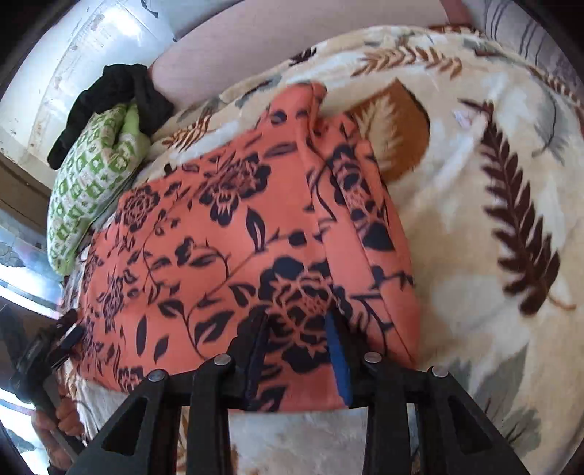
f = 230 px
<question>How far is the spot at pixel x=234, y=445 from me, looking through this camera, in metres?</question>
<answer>0.116 metres</answer>
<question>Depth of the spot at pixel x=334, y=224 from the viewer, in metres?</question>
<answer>0.112 metres</answer>
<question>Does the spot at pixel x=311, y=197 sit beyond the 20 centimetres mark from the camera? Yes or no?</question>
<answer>no</answer>
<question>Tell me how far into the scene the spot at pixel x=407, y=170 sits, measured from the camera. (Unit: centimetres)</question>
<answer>14.8 centimetres</answer>
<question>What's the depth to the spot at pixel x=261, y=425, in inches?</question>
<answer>4.7 inches</answer>
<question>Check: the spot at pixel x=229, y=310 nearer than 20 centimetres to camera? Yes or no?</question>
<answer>yes</answer>
